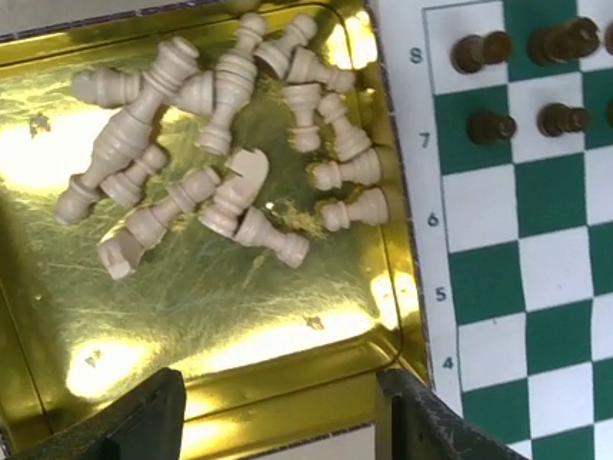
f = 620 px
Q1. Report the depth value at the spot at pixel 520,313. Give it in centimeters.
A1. approximately 30.3 cm

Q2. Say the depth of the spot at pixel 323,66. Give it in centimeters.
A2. approximately 25.6 cm

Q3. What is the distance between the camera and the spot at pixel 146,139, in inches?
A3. approximately 9.6 in

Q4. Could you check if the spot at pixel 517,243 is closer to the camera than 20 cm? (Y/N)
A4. N

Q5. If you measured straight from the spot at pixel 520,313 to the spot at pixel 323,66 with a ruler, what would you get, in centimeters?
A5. approximately 15.5 cm

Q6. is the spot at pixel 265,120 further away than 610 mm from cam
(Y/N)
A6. N

